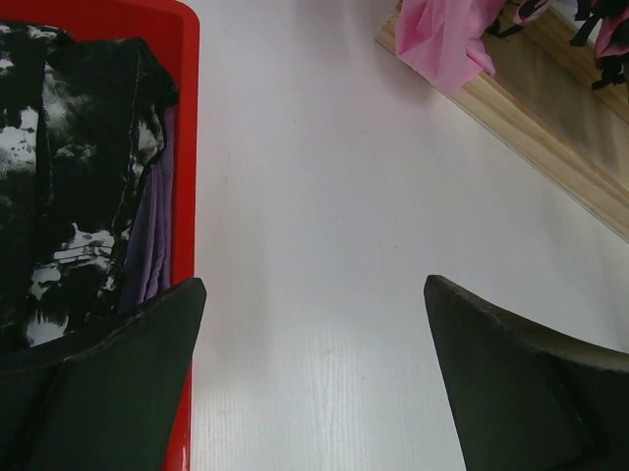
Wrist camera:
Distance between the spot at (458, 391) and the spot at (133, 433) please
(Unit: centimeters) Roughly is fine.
9 cm.
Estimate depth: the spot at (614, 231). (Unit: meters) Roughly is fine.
0.56 m.
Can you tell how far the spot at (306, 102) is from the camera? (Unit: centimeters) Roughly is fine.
43 cm.
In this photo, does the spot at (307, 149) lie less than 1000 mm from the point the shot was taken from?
Yep.
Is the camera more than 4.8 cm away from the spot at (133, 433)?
Yep.
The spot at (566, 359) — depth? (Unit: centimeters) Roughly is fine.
7 cm.
